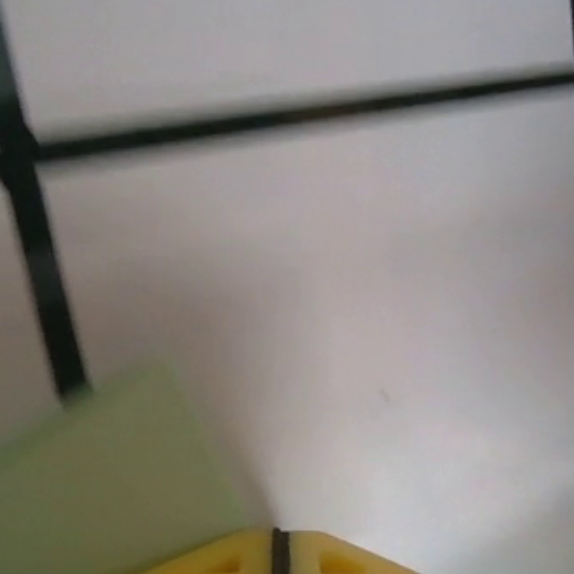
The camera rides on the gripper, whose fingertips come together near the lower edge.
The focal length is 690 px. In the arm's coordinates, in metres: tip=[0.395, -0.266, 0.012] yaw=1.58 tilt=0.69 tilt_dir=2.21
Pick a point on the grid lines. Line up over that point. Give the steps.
Grid lines: pixel (21, 170)
Where the gripper would land: (269, 557)
Gap right in the picture ~ -0.033 m
Gap up in the picture ~ 0.050 m
Picture right, in the arm's axes = (cos(yaw), sin(yaw)) = (cos(1.58), sin(1.58)) = (-0.009, 1.000)
Picture up, in the arm's axes = (-sin(yaw), cos(yaw)) = (-1.000, -0.009)
Move = gap right * picture right + gap up * picture up = -0.033 * (-0.009, 1.000) + 0.050 * (-1.000, -0.009) = (-0.050, -0.033) m
Goal = tip + move = (0.395, -0.266) + (-0.050, -0.033) = (0.345, -0.299) m
Distance to move = sqrt((-0.050)**2 + (-0.033)**2) = 0.060 m
Already lined up (within 0.02 m)? 0.060 >= 0.02, so no
